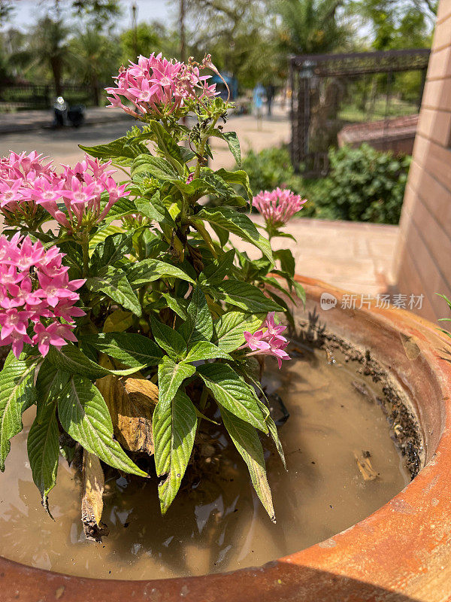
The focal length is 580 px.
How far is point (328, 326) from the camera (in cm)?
51.5
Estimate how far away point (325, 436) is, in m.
0.455
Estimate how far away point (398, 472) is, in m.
0.428
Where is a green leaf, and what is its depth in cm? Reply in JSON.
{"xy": [173, 445], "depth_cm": 35.2}
